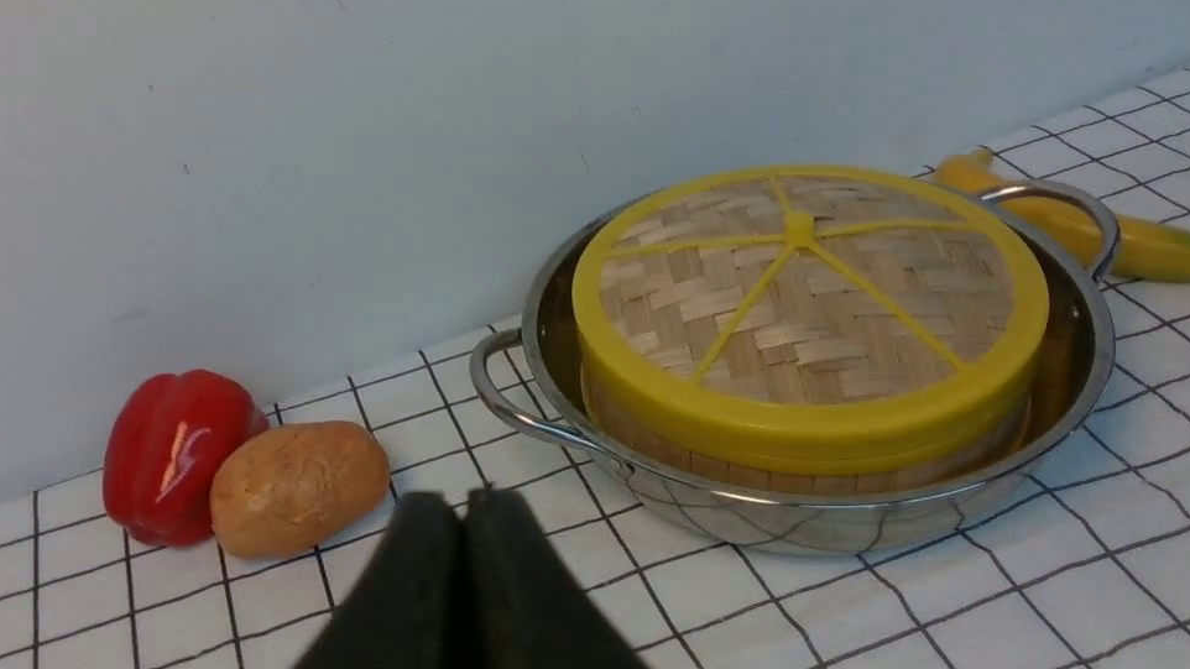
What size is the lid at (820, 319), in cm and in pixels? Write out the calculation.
Actual span: about 20.5 cm
Edges: (577, 319), (1045, 319)
Apparent span = 1045 - 577 = 468 px
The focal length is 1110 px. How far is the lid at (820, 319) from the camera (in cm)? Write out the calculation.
Depth = focal length * actual span / apparent span = 1110 * 20.5 / 468 = 48.6 cm
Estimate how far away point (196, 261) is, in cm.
62.3
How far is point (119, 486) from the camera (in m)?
0.56
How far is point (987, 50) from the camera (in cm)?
76.0
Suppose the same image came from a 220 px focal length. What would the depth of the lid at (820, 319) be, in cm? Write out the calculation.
Depth = focal length * actual span / apparent span = 220 * 20.5 / 468 = 9.6 cm
